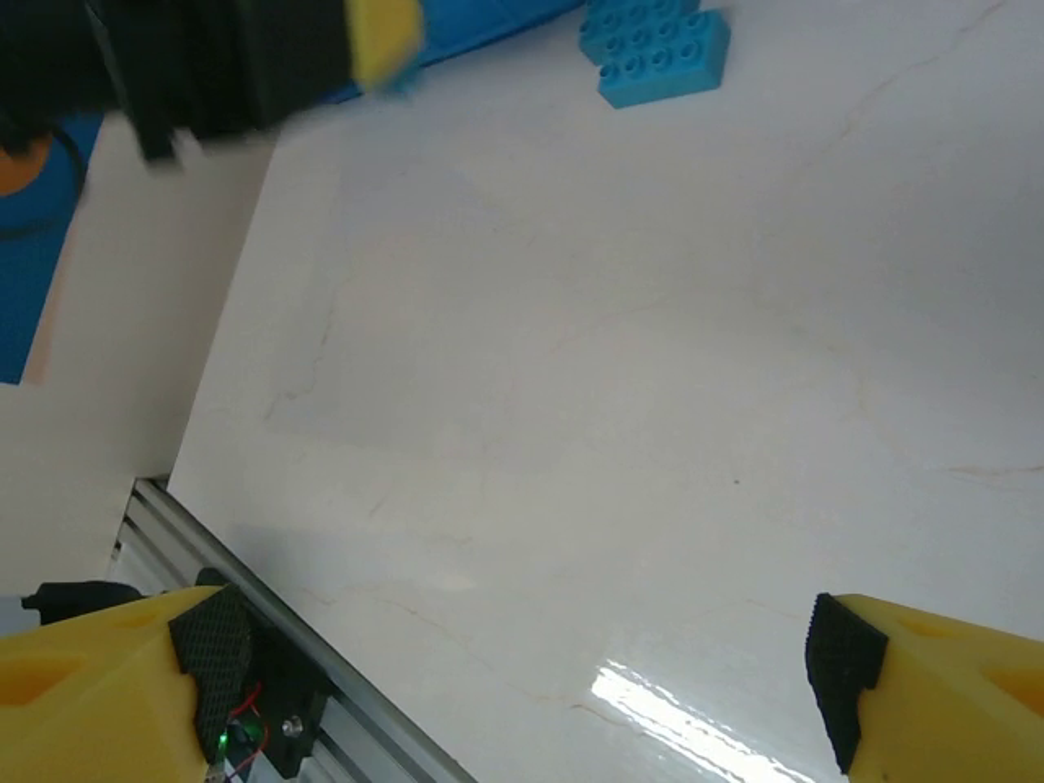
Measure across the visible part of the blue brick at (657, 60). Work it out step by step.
Real size ≈ 6.7 cm
Opposite edges: (600, 72), (728, 46)
Apparent size = √((728 - 600)² + (72 - 46)²) = 131 px
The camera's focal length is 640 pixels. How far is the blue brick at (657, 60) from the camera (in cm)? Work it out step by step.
Distance = focal length · real size / apparent size = 640 · 6.7 / 131 = 32.7 cm
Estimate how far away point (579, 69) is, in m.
0.385
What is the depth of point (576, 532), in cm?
32.0
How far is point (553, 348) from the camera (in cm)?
35.3
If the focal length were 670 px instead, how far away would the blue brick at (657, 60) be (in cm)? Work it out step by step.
Distance = focal length · real size / apparent size = 670 · 6.7 / 131 = 34.3 cm
